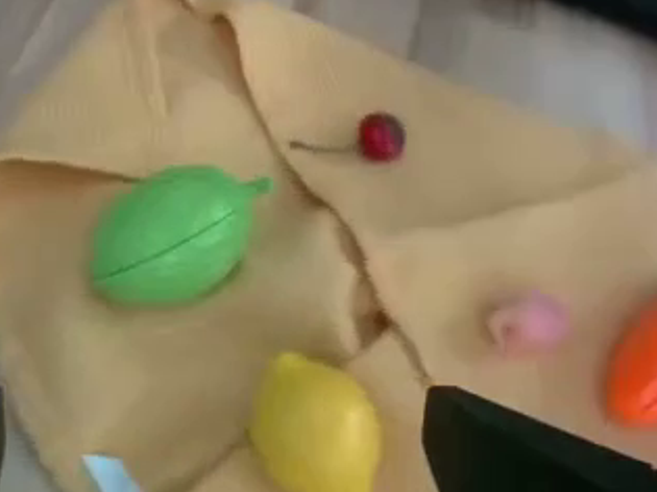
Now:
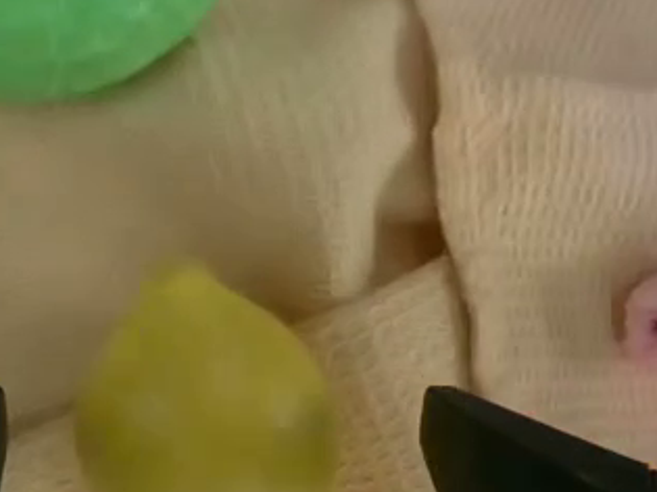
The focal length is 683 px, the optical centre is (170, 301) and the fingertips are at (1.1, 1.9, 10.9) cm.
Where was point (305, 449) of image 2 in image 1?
[365, 421]
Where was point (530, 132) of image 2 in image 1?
[410, 258]
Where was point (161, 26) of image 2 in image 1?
[233, 255]
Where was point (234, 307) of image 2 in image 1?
[313, 366]
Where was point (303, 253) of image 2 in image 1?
[325, 339]
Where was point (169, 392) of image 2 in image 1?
[299, 408]
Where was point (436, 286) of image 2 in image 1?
[392, 340]
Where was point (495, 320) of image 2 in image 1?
[427, 348]
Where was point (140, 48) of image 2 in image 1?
[227, 267]
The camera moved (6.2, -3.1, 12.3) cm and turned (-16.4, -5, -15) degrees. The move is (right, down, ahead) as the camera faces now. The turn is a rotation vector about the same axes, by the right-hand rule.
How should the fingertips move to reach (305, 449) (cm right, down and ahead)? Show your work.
Match in image 1: (365, 421)
Lens distortion: small
Corrected for the turn = (365, 421) rotated by (16.4, 5, 15) degrees = (414, 281)
Disparity in y = 281 - 449 = -168 px
Pixels from centre = 281 - 301 = -20 px
Depth = (focal length * move down - pixels from centre * move ahead) / disparity = (683 * (-3.1) - (-20) * 12.3) / (-168) = (-2117.3 - (-246)) / (-168) = -1871.3 / (-168) = 11.1 cm
Right of the camera = (x - centre x) * depth / focal length = (305 - 170) * 11.1 / 683 = 2.2 cm
Down from the camera = (y - centre y) * depth / focal length = (449 - 301) * 11.1 / 683 = 2.4 cm
Offset = (right, down, depth) - fingertips = (2.2, 2.4, 11.1) - (1.1, 1.9, 10.9) = (1.1, 0.5, 0.2) cm
Between the fingers? yes
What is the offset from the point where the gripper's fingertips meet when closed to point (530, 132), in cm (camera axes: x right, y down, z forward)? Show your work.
Match in image 1: (410, 258)
Lens distortion: small
Corrected for the turn = (410, 258) rotated by (16.4, 5, 15) degrees = (523, 129)
Disparity in x = 523 - 530 = -7 px, too small to triangulate
Estimated depth ~ 14.1 cm
Right of the camera = (x - centre x) * depth / focal length = (530 - 170) * 14.1 / 683 = 7.4 cm
Down from the camera = (y - centre y) * depth / focal length = (132 - 301) * 14.1 / 683 = -3.5 cm
Offset = (right, down, depth) - fingertips = (7.4, -3.5, 14.1) - (1.1, 1.9, 10.9) = (6.3, -5.4, 3.2) cm
Between the fingers? no
